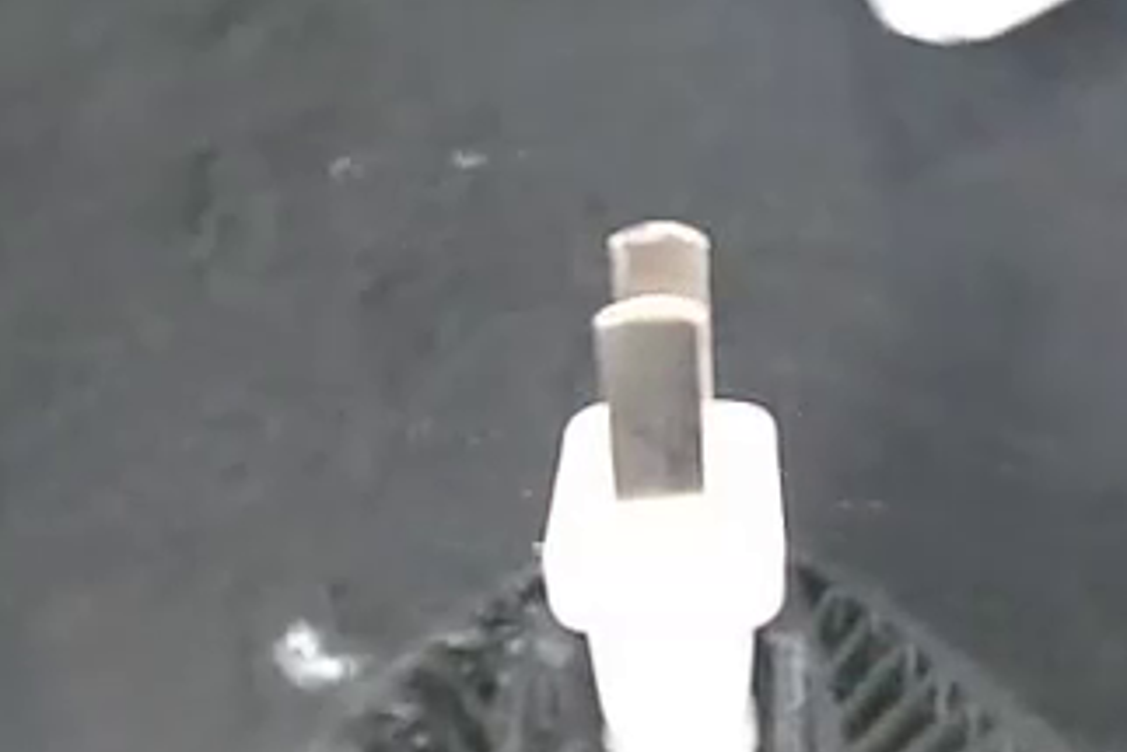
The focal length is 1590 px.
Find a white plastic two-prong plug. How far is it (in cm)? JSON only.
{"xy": [663, 547], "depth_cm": 11.1}
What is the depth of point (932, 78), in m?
0.146
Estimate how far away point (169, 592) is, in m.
0.149
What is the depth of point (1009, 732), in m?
0.103
